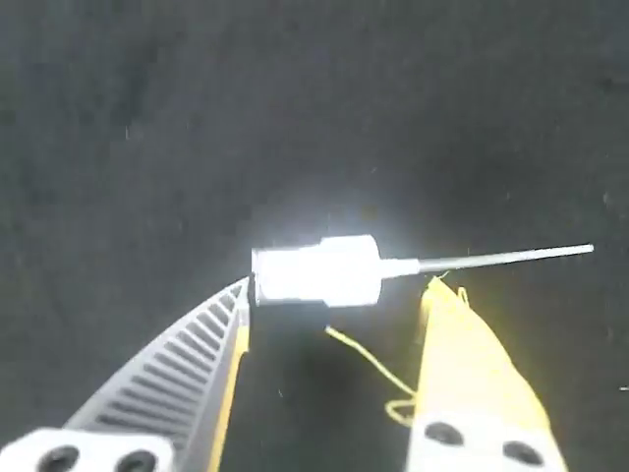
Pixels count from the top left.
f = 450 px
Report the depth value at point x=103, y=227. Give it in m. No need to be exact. 0.15
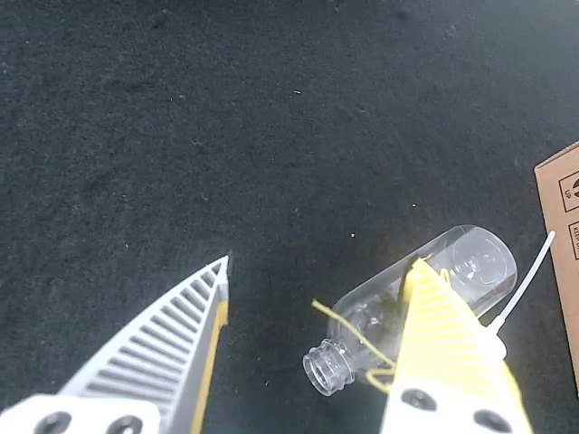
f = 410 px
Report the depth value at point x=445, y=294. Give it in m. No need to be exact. 0.12
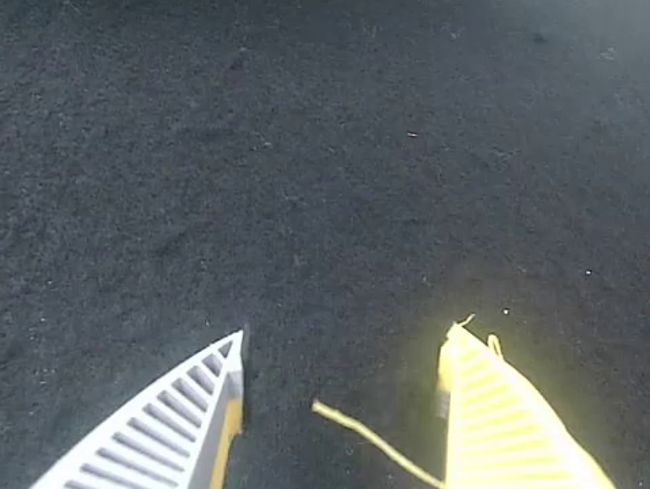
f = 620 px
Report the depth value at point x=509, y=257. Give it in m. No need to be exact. 0.25
